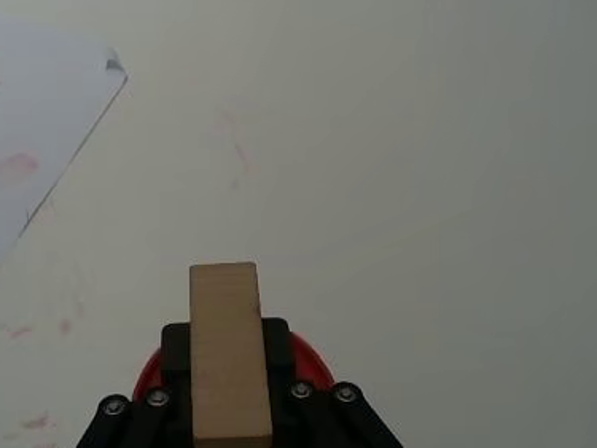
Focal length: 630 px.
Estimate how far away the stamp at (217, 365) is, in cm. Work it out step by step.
Physical size ≈ 1.7 cm
Opposite edges: (191, 367), (264, 364)
Size in the image = √((264 − 191)² + (367 − 364)²) = 73 px
Depth = focal length × physical size ÷ size in the image = 630 × 1.7 ÷ 73 = 14.7 cm
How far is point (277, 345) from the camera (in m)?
0.156
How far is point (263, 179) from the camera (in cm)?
25.3
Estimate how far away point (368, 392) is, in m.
0.199
